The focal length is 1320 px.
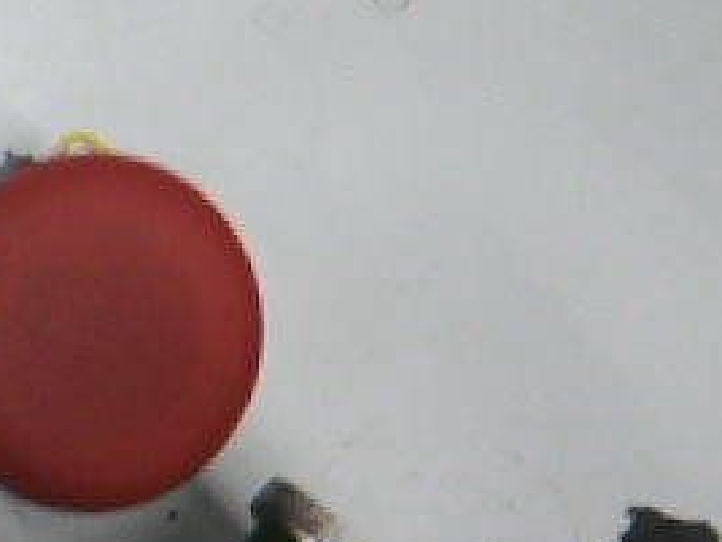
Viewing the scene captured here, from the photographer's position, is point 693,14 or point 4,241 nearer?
point 4,241

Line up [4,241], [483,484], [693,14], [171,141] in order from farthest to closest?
[693,14], [483,484], [171,141], [4,241]

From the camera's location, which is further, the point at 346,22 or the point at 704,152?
the point at 704,152

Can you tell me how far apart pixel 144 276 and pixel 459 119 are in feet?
0.380

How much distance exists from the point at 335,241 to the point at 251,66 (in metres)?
0.034

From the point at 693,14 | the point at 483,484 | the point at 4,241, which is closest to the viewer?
the point at 4,241

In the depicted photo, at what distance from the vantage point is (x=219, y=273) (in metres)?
0.147

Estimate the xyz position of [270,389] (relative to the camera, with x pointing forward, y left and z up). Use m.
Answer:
(0.230, 0.016, -0.021)

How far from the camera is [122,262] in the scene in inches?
5.59

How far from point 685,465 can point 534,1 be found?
97 millimetres

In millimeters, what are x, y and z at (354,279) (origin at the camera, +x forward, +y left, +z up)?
(237, 1, -1)

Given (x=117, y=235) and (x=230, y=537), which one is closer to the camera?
(x=117, y=235)

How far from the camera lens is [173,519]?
22.2cm

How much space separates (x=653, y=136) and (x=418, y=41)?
0.055 m

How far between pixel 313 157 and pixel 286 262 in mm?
19

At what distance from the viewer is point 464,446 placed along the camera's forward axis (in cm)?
24.8

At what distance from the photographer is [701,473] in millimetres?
274

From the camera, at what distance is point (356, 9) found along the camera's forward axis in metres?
0.237

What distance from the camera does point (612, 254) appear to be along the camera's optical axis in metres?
0.263

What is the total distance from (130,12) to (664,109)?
111 millimetres

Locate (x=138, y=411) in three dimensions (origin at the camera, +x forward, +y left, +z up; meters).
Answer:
(0.143, 0.024, -0.015)

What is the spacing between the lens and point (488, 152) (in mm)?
250

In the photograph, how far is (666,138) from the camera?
26.9 cm
